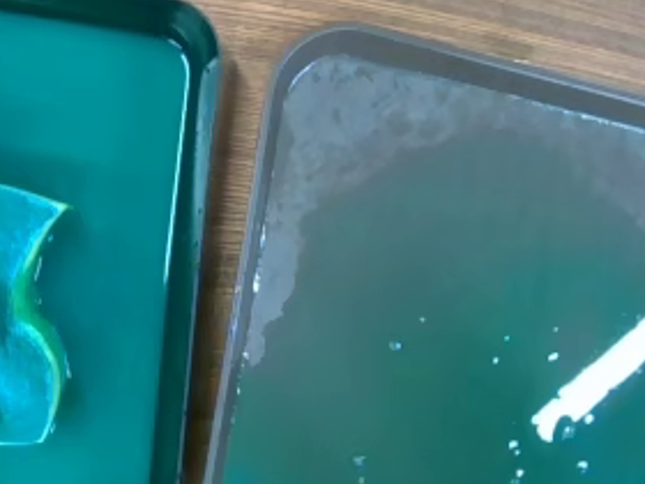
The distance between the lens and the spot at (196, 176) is 14.0 in.
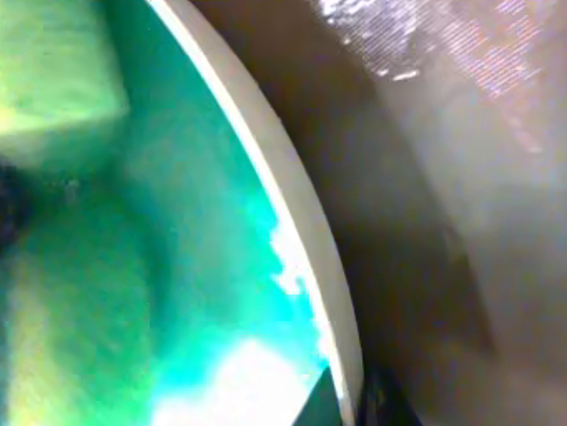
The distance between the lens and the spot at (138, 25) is 4.1 in.
